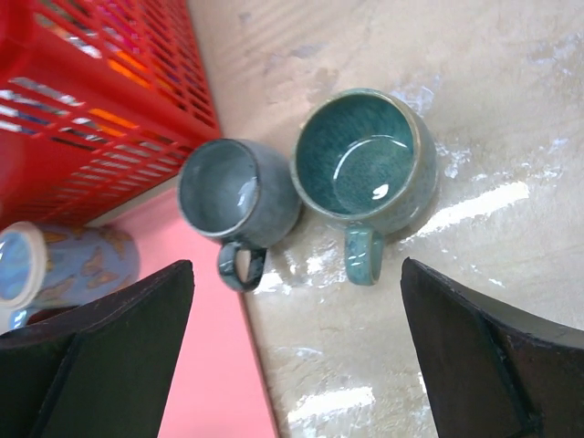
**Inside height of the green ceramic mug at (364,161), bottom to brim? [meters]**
0.075

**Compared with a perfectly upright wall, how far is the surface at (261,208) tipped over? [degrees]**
17

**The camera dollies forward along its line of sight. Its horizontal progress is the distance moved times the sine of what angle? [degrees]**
25

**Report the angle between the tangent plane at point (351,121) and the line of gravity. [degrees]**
3

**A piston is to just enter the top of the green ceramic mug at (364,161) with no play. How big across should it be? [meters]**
0.087

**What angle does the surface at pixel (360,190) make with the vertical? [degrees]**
87

